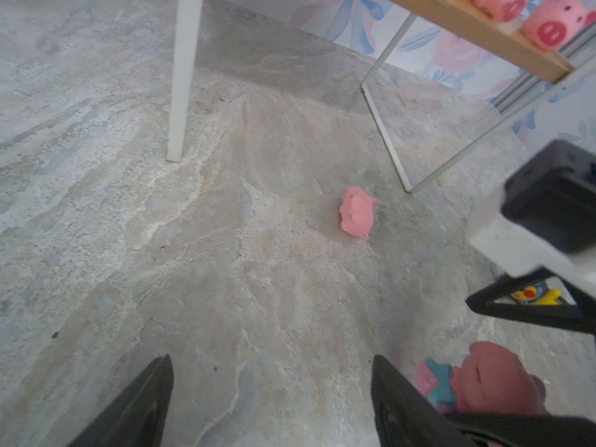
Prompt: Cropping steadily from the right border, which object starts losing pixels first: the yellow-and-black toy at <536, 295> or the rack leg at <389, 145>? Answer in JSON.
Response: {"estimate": "the yellow-and-black toy"}

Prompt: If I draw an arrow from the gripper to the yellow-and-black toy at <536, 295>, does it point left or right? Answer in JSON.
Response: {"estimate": "right"}

